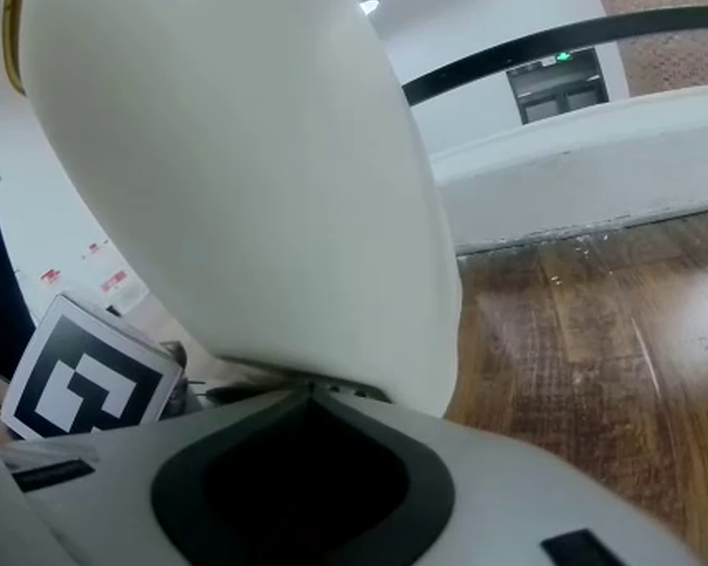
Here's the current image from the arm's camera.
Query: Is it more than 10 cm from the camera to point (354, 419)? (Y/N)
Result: N.
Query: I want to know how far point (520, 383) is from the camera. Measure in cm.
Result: 21.3
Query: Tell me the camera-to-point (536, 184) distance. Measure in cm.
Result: 33.1
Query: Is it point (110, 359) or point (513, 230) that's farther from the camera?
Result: point (513, 230)
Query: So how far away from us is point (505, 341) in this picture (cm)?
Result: 25.5
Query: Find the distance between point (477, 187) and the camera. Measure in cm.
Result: 36.3
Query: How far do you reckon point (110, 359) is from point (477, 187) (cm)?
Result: 45.5
